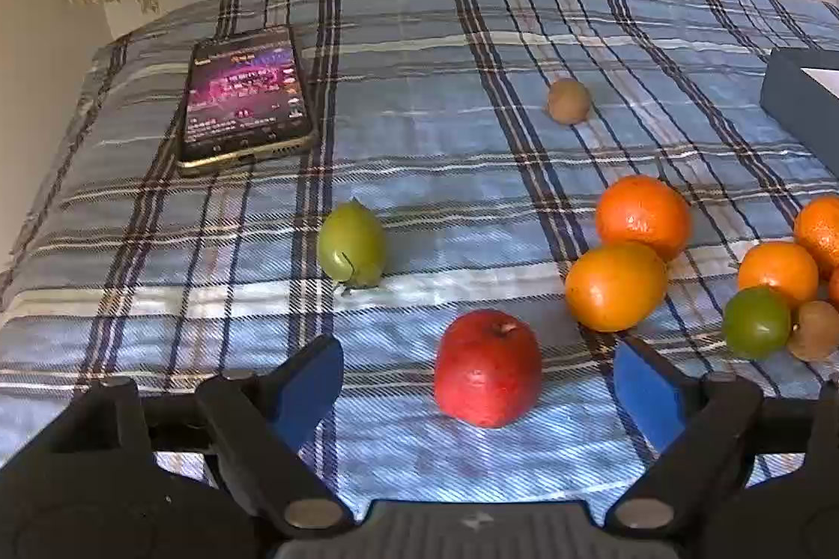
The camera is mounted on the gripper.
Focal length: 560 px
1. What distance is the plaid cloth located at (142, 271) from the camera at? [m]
Approximately 0.207 m
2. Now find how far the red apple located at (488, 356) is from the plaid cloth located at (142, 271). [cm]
Approximately 15.6 cm
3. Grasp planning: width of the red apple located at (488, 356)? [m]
Approximately 0.031 m
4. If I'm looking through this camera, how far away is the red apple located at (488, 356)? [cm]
Approximately 15.4 cm
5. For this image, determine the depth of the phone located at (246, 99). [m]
Approximately 0.299 m
